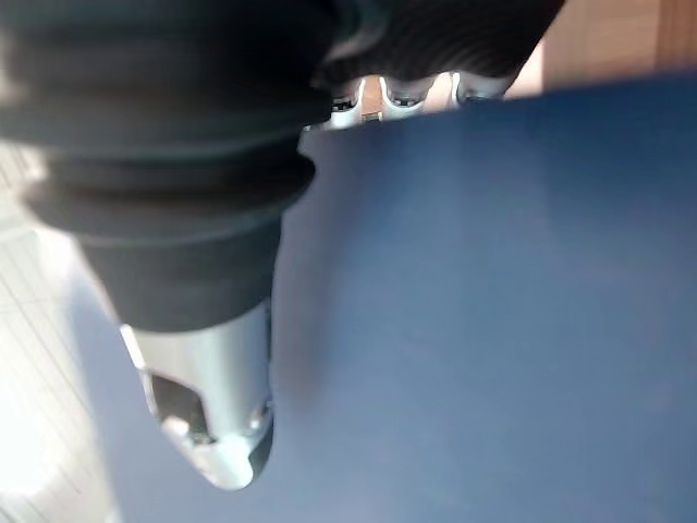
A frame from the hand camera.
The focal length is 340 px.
I want to know how far the surface at (536, 26) is from the camera. I need it in cm. Answer: 7.1
What's the z-distance of the surface at (437, 400) from the camera, in cm? Answer: 9.0
Taking depth into account, what's the distance between the surface at (482, 257) and the surface at (610, 304), in cm? Answer: 2.9
what is distance of the surface at (604, 442) to the camera
I need it in cm. Answer: 8.1
What's the distance to the surface at (620, 466) from the camera position, in cm? Answer: 8.0
